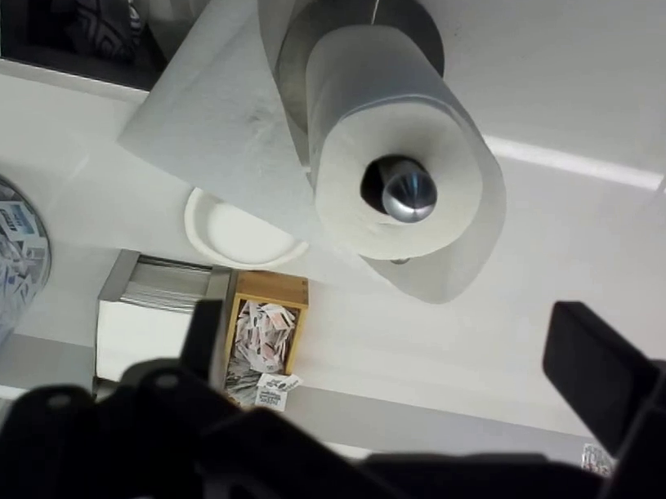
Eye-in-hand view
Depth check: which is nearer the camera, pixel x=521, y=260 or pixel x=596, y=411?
pixel x=596, y=411
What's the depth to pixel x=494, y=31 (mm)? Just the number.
624
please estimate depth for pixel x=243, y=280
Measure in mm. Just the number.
714
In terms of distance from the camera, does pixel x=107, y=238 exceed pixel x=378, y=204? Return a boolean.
True
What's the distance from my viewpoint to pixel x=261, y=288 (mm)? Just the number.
710
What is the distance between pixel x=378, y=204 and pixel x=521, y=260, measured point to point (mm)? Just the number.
443
